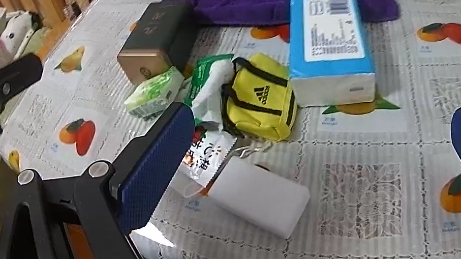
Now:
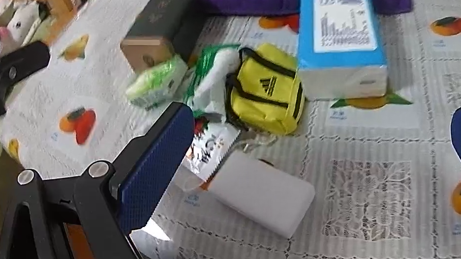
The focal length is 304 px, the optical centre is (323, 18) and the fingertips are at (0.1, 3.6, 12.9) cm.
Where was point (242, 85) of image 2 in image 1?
[237, 95]
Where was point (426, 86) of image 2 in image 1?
[413, 91]
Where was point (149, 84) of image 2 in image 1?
[147, 95]
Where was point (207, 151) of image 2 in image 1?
[206, 158]
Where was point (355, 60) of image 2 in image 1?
[344, 68]
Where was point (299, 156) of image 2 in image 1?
[293, 161]
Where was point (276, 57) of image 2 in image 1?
[268, 66]
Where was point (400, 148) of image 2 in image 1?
[390, 151]
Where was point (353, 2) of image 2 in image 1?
[341, 12]
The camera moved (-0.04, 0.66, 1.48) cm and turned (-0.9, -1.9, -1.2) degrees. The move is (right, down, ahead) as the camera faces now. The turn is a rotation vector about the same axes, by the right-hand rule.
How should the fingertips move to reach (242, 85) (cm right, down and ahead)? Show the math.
Match in image 1: (237, 95)
Lens distortion: small
Without the rotation = (237, 95) rotated by (0.9, 1.9, 1.2) degrees = (247, 88)
Shift in x = 247 − 242 = 5 px, too small to triangulate
Estimated depth ≈ 30.0 cm
Right of the camera ≈ -8.3 cm
Down from the camera ≈ 6.9 cm
Offset = (right, down, depth) − fingertips = (-8.3, 6.9, 30.0) − (0.1, 3.6, 12.9) = (-8.4, 3.3, 17.1) cm
Between the fingers? no
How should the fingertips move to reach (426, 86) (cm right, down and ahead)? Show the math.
Match in image 1: (413, 91)
Lens distortion: small
Without the rotation = (413, 91) rotated by (0.9, 1.9, 1.2) degrees = (422, 89)
Shift in x = 422 − 426 = -4 px, too small to triangulate
Estimated depth ≈ 33.4 cm
Right of the camera ≈ 12.0 cm
Down from the camera ≈ 7.9 cm
Offset = (right, down, depth) − fingertips = (12.0, 7.9, 33.4) − (0.1, 3.6, 12.9) = (11.9, 4.3, 20.5) cm
Between the fingers? no
